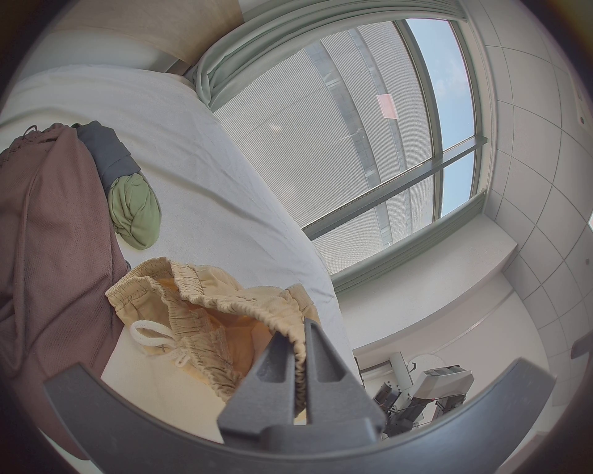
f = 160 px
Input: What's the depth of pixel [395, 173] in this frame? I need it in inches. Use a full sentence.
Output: The estimated depth of pixel [395, 173] from the camera is 54.4 inches.
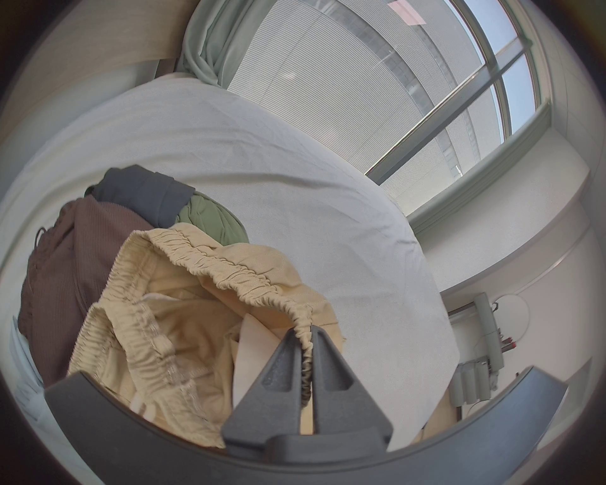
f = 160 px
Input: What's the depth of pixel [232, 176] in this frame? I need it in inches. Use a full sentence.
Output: The estimated depth of pixel [232, 176] from the camera is 12.8 inches.
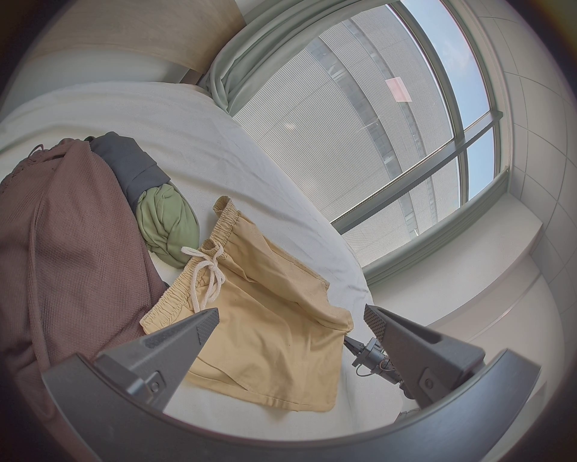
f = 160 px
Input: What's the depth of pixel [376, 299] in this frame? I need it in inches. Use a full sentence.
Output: The estimated depth of pixel [376, 299] from the camera is 70.4 inches.
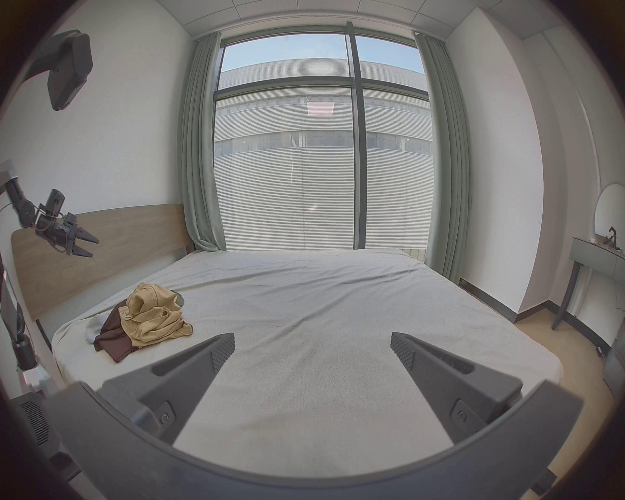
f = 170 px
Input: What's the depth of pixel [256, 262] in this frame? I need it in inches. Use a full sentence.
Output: The estimated depth of pixel [256, 262] from the camera is 46.2 inches.
